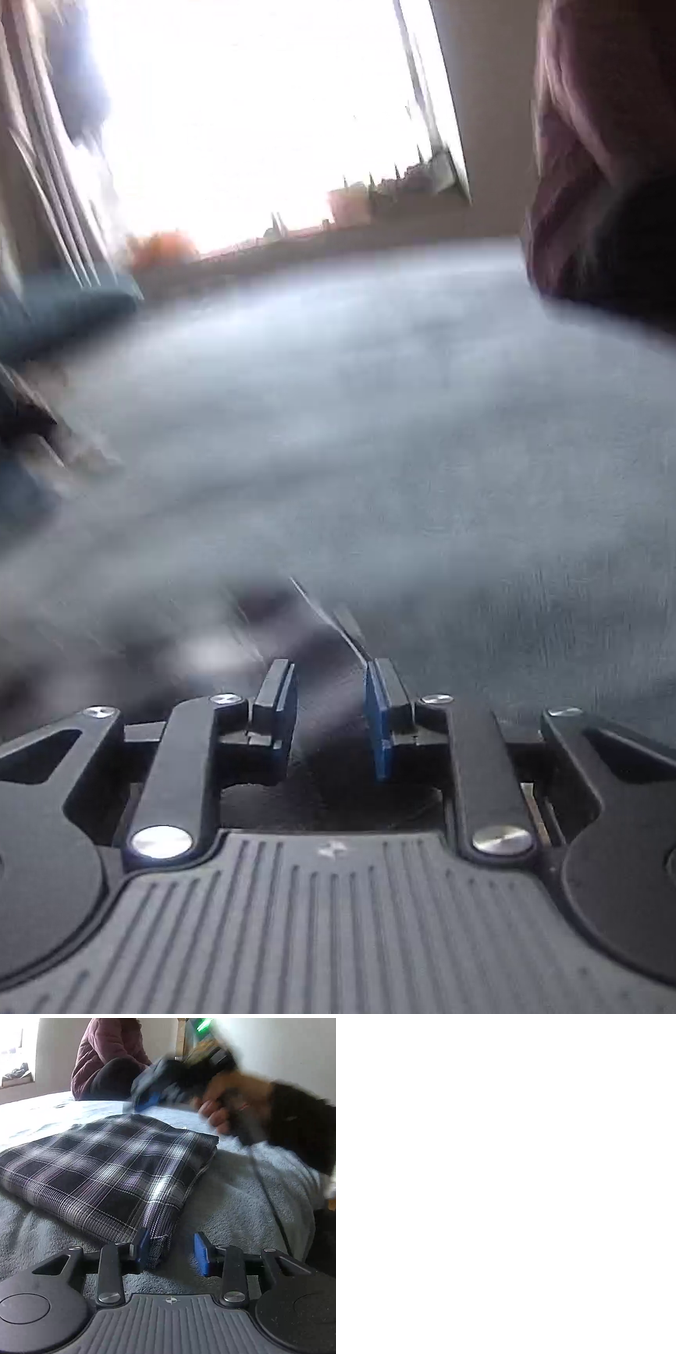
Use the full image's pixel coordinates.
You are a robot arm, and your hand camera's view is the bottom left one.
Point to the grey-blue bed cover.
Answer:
(2, 1227)

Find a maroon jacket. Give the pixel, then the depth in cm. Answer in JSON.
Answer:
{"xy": [112, 1049], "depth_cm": 81.0}

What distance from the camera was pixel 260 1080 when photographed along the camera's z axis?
0.218 m

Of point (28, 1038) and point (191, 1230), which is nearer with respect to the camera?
point (191, 1230)

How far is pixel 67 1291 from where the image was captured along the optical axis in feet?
0.201

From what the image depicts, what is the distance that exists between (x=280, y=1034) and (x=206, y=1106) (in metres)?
1.638

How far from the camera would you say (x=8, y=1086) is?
1.553m

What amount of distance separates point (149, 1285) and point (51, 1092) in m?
2.346

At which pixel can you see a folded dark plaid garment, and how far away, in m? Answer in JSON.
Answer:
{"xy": [104, 1168], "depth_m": 0.209}

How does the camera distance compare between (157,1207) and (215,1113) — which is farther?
(215,1113)

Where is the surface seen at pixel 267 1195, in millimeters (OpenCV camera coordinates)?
(119, 11, 234)

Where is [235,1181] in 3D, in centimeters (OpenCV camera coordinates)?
(8.4, -0.6, 25.6)

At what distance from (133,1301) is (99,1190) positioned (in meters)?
0.129

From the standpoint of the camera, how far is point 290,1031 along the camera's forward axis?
1.092 meters

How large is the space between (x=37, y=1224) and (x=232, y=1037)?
1974mm

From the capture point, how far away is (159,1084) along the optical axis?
0.801ft

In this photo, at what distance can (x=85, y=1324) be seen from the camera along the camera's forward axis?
49mm

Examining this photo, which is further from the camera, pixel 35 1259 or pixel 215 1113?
pixel 215 1113

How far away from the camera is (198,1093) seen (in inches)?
9.82

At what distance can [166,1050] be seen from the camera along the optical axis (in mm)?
1880
